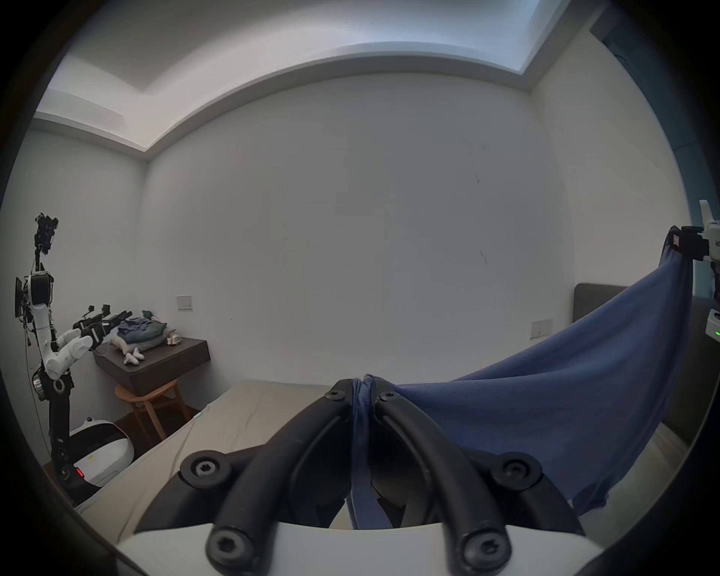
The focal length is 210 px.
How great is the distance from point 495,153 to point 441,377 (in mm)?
1217

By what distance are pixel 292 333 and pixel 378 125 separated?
46.02 inches

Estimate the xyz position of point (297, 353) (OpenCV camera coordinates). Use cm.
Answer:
(-32.3, 33.2, 103.1)

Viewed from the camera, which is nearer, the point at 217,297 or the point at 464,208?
the point at 464,208

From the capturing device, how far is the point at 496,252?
2.916 feet

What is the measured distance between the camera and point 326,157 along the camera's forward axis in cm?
94.1

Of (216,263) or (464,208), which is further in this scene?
(216,263)

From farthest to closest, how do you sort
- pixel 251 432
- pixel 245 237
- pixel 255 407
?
pixel 245 237 > pixel 255 407 > pixel 251 432

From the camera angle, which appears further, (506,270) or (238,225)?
(238,225)

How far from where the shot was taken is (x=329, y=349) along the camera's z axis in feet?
3.31

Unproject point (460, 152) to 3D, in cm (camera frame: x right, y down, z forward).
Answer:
(50.9, -69.4, 86.8)

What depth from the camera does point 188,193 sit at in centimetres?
104.8

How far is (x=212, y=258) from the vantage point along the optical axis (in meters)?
1.05

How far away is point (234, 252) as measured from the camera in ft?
3.38

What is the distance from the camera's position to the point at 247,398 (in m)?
0.88

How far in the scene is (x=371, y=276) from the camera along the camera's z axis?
962 millimetres

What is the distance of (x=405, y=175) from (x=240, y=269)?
97.3 cm

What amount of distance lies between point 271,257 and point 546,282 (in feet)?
4.80

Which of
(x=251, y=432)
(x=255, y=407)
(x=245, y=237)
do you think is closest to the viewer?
(x=251, y=432)

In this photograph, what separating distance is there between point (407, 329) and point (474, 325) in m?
0.33

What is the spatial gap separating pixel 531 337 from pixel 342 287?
1041 mm

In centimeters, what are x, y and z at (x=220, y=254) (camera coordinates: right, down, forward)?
(-79.6, -19.7, 104.2)

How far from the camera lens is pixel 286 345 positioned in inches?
40.73
